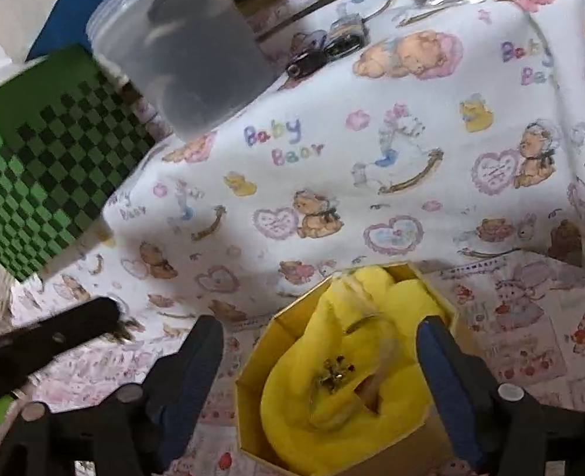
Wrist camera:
> Find the real distance, not the image one, between the gold octagonal jewelry box at (x=359, y=469) and the translucent plastic cup at (x=183, y=50). I need it in millimeters.
They're about 218 mm apart.
> Is pixel (x=427, y=179) nearer than 400 mm to the camera or not?
Yes
> Now find how far pixel (x=296, y=99) is from pixel (x=427, y=179). I need it in millimeters.
~76 mm
> Quick sanity check: the green checkered box at (x=43, y=173) more than 100 mm out from the camera?
Yes
> is the camera less than 100 mm away from the translucent plastic cup at (x=183, y=50)
No
